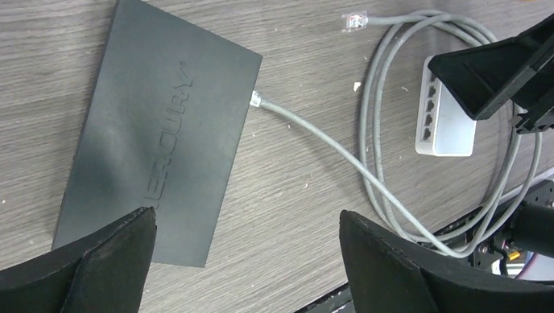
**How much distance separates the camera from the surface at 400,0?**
34.9 centimeters

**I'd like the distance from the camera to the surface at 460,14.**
39.9 centimeters

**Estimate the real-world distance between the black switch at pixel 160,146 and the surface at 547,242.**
48.3 centimeters

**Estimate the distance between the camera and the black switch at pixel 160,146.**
21.8 centimeters

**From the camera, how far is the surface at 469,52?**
30.3 centimeters

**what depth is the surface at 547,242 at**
44.9 centimeters

